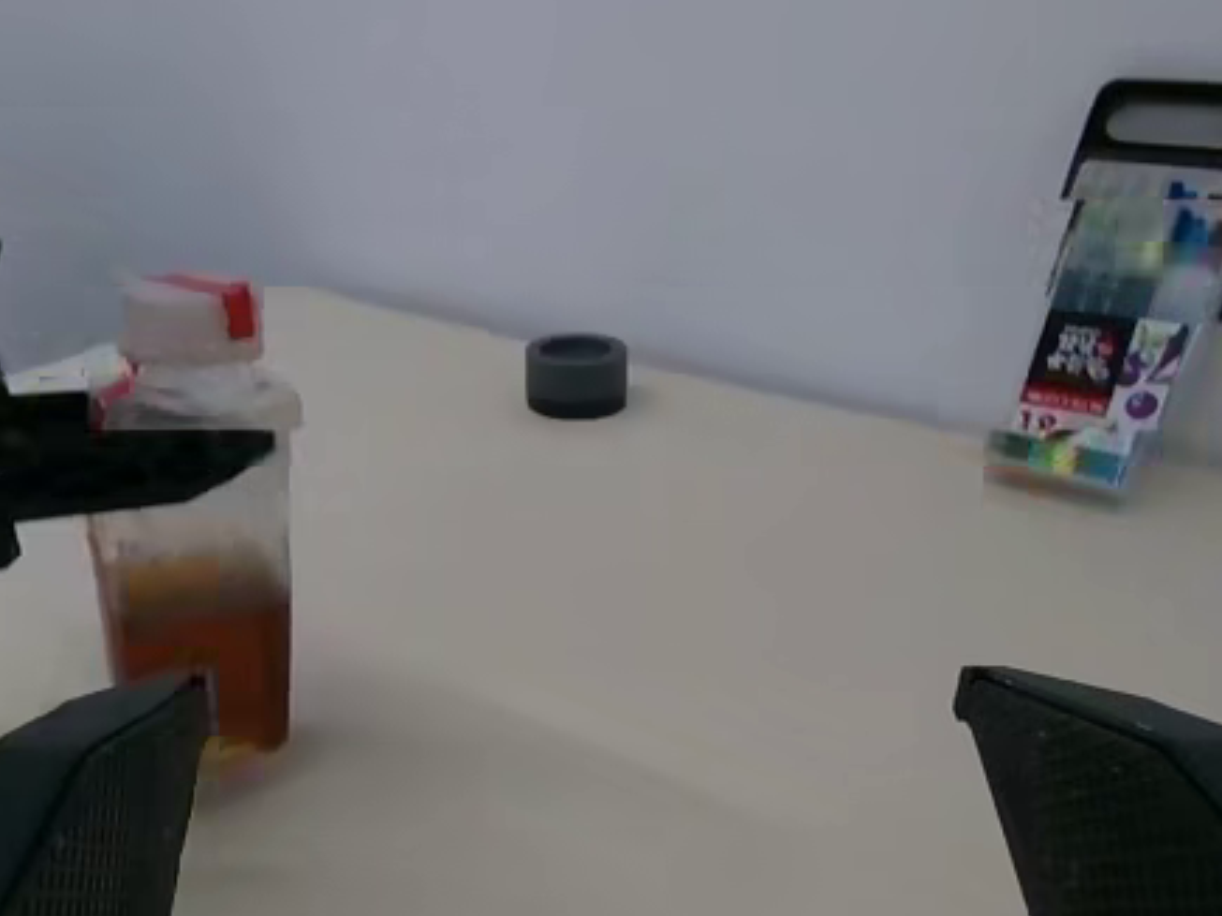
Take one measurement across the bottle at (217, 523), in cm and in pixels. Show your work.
Physical span ≈ 5.5 cm
Edges: (91, 520), (287, 526)
Span in pixels = sqrt((287 - 91)^2 + (526 - 520)^2) = 196 px
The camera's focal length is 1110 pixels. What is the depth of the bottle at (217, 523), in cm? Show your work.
Distance from the camera = focal length * physical span / span in pixels = 1110 * 5.5 / 196 = 31.1 cm
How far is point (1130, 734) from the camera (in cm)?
7.9
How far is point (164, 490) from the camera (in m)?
0.297
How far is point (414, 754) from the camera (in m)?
0.394
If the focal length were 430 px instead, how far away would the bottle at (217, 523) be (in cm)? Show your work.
Distance from the camera = focal length * physical span / span in pixels = 430 * 5.5 / 196 = 12.1 cm
